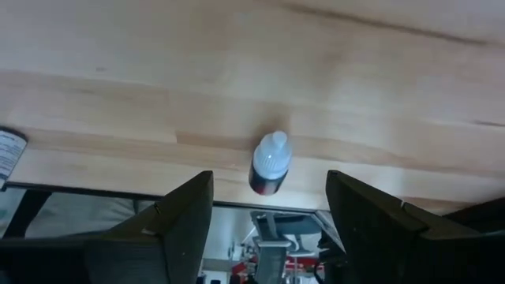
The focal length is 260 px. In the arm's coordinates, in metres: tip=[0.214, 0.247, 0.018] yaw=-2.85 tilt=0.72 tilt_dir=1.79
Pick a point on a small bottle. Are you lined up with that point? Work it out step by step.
Small bottle: at (270, 164)
Spot straight below the gripper: (276, 162)
Offset right in the image ≈ -0.003 m
Offset up in the image ≈ -0.002 m
Image right, in the arm's axes = (cos(yaw), sin(yaw)) = (cos(-2.85), sin(-2.85)) = (-0.958, -0.287)
Image up, in the arm's axes = (-sin(yaw), cos(yaw)) = (0.287, -0.958)
Move = offset right × image right + offset up × image up = -0.003 × (-0.958, -0.287) + (-0.002) × (0.287, -0.958) = (0.002, 0.003) m
Target = tip + move = (0.214, 0.247) + (0.002, 0.003) = (0.216, 0.250) m
Distance to move = √(0.002² + 0.003²) = 0.004 m
Lined up (within 0.02 m)? 0.004 < 0.02, so yes
